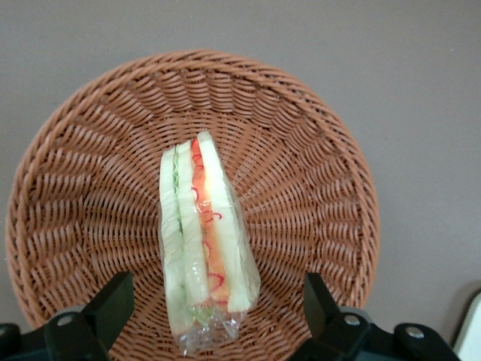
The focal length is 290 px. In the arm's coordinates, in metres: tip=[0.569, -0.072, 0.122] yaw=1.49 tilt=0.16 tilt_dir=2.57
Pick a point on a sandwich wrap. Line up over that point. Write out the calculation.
Sandwich wrap: at (201, 334)
Spot straight below the gripper: (220, 276)
Offset right in the image ≈ -0.011 m
Offset up in the image ≈ -0.030 m
Image right, in the arm's axes = (cos(yaw), sin(yaw)) = (cos(1.49), sin(1.49)) = (0.081, 0.997)
Image up, in the arm's axes = (-sin(yaw), cos(yaw)) = (-0.997, 0.081)
Move = offset right * image right + offset up * image up = -0.011 * (0.081, 0.997) + (-0.030) * (-0.997, 0.081) = (0.029, -0.013) m
Target = tip + move = (0.569, -0.072) + (0.029, -0.013) = (0.598, -0.085) m
Length of the move = sqrt(0.029^2 + (-0.013)^2) = 0.032 m
Lined up before moving (within 0.02 m)? 0.032 >= 0.02, so no
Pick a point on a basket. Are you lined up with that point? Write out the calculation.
Basket: at (316, 189)
Spot straight below the gripper: (220, 276)
Offset right in the image ≈ 0.090 m
Offset up in the image ≈ 0.045 m
Image right, in the arm's axes = (cos(yaw), sin(yaw)) = (cos(1.49), sin(1.49)) = (0.081, 0.997)
Image up, in the arm's axes = (-sin(yaw), cos(yaw)) = (-0.997, 0.081)
Move = offset right * image right + offset up * image up = 0.090 * (0.081, 0.997) + 0.045 * (-0.997, 0.081) = (-0.038, 0.093) m
Target = tip + move = (0.569, -0.072) + (-0.038, 0.093) = (0.531, 0.021) m
Length of the move = sqrt((-0.038)^2 + 0.093^2) = 0.100 m
Lined up (within 0.02 m)? 0.100 >= 0.02, so no
